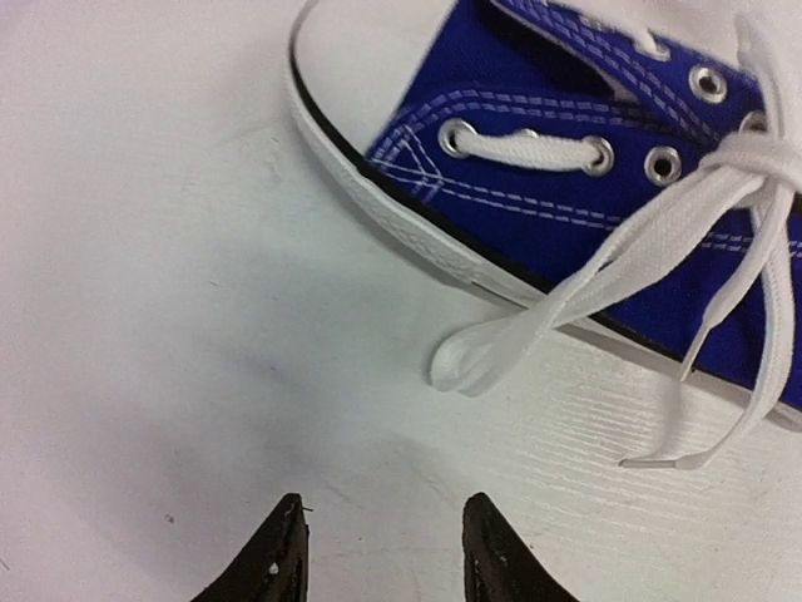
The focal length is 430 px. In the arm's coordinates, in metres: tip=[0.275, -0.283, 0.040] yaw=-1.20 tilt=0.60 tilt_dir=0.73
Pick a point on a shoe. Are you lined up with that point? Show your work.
Shoe: pixel (583, 166)
Where the gripper would land if it went straight down: (420, 463)
Gap right in the picture ≈ 0.047 m
Gap up in the picture ≈ 0.082 m
Picture right, in the arm's axes = (cos(yaw), sin(yaw)) = (cos(-1.20), sin(-1.20)) = (0.362, -0.932)
Picture up, in the arm's axes = (-sin(yaw), cos(yaw)) = (0.932, 0.362)
Move = gap right × picture right + gap up × picture up = 0.047 × (0.362, -0.932) + 0.082 × (0.932, 0.362) = (0.093, -0.014) m
New position = tip + move = (0.275, -0.283) + (0.093, -0.014) = (0.368, -0.297) m
Distance to move = √(0.093² + (-0.014)²) = 0.094 m
Lined up (within 0.02 m)? 0.094 ≥ 0.02, so no
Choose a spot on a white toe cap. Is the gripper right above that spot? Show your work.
White toe cap: pixel (360, 49)
Where the gripper would land if it went straight down: (420, 463)
Gap right in the picture ≈ -0.007 m
Gap up in the picture ≈ 0.119 m
Picture right, in the arm's axes = (cos(yaw), sin(yaw)) = (cos(-1.20), sin(-1.20)) = (0.362, -0.932)
Picture up, in the arm's axes = (-sin(yaw), cos(yaw)) = (0.932, 0.362)
Move = gap right × picture right + gap up × picture up = -0.007 × (0.362, -0.932) + 0.119 × (0.932, 0.362) = (0.108, 0.050) m
New position = tip + move = (0.275, -0.283) + (0.108, 0.050) = (0.383, -0.233) m
Distance to move = √(0.108² + 0.050²) = 0.119 m
Lined up (within 0.02 m)? 0.119 ≥ 0.02, so no
